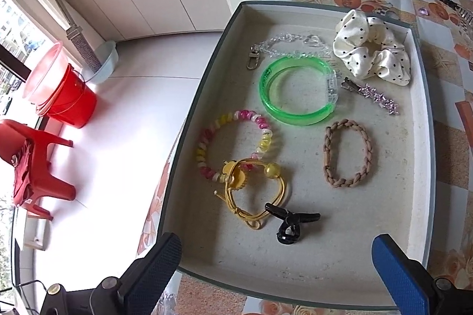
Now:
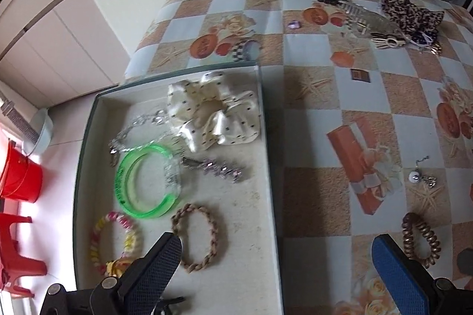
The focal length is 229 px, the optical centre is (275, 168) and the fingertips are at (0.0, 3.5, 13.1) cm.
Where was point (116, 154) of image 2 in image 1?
[258, 59]
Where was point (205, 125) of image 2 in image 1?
[373, 56]
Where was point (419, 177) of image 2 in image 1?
out of view
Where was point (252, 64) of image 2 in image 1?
[406, 26]
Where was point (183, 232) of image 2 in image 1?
[334, 146]
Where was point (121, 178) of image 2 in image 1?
[266, 80]
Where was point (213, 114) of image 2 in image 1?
[377, 51]
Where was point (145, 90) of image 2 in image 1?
[299, 14]
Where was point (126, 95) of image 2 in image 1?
[274, 12]
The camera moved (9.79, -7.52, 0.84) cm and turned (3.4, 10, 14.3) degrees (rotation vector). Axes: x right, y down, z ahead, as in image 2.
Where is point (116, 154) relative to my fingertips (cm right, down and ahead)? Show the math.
Same point in image 1: (258, 59)
Lens distortion: too large to triangulate
Depth by eye ≈ 22.0 cm
Right of the camera ≈ -18.6 cm
Down from the camera ≈ -1.6 cm
Offset = (right, down, depth) − fingertips = (-18.6, -1.6, 22.0) − (0.0, 3.5, 13.1) = (-18.6, -5.1, 8.9) cm
Between the fingers? no
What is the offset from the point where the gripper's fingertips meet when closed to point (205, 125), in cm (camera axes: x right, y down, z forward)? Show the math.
Same point in image 1: (373, 56)
Lens distortion: too large to triangulate
Depth by eye ≈ 20.3 cm
Right of the camera ≈ -6.5 cm
Down from the camera ≈ -4.1 cm
Offset = (right, down, depth) − fingertips = (-6.5, -4.1, 20.3) − (0.0, 3.5, 13.1) = (-6.5, -7.6, 7.2) cm
Between the fingers? no
